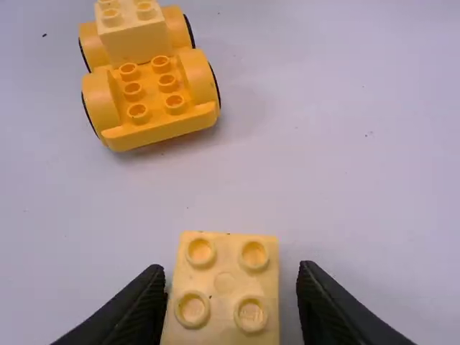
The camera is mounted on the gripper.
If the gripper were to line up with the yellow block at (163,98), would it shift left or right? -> left
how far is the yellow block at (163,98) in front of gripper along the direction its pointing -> approx. 0.060 m
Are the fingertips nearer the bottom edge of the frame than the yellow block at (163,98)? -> yes
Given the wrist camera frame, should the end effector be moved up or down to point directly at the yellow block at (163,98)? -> up
